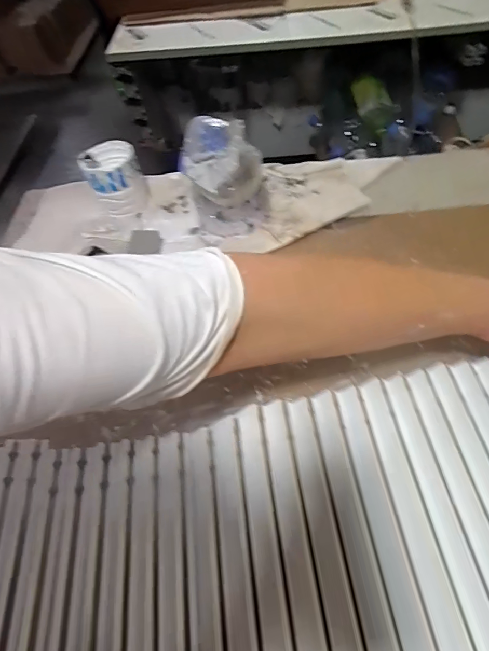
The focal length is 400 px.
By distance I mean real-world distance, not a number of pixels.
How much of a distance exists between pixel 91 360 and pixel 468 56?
3.817ft

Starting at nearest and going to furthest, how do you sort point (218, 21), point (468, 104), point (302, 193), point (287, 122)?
point (302, 193) < point (218, 21) < point (468, 104) < point (287, 122)

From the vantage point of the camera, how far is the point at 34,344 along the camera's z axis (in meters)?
0.17

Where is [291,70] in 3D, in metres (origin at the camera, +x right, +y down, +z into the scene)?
(0.156, -0.835, 1.228)

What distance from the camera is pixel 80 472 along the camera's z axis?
1.162 ft

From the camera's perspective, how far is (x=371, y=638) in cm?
28.6

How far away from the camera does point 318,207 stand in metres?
0.53

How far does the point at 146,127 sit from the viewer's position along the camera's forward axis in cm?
116.8

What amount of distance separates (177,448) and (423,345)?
261 mm

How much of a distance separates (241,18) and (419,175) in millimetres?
799

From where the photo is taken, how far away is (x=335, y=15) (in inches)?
37.17

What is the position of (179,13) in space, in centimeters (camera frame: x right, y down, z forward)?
(-18.2, -88.7, 107.1)

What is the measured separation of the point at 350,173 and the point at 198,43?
0.67 meters

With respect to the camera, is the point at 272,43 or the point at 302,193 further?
the point at 272,43

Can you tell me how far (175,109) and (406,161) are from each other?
3.505ft

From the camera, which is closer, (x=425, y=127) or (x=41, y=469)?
(x=41, y=469)

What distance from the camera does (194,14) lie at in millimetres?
1051

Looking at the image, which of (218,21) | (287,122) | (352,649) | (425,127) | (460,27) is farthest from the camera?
(287,122)

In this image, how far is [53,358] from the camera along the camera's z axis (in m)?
0.18

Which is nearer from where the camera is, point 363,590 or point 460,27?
point 363,590

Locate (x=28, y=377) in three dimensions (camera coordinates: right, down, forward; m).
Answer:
(-0.089, 0.020, 0.177)

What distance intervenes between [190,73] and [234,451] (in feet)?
4.25

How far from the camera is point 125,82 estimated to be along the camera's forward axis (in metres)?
1.07
